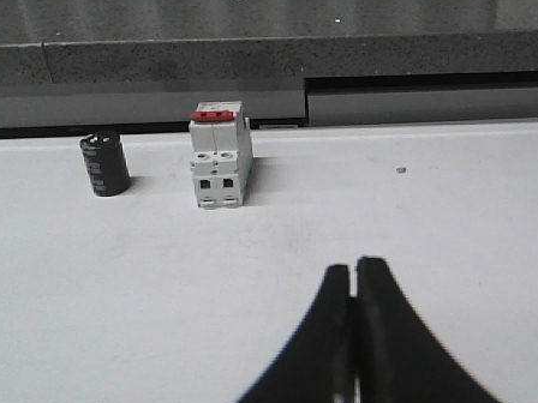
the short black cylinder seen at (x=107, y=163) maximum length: 5.3 centimeters
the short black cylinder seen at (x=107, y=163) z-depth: 47.2 centimeters
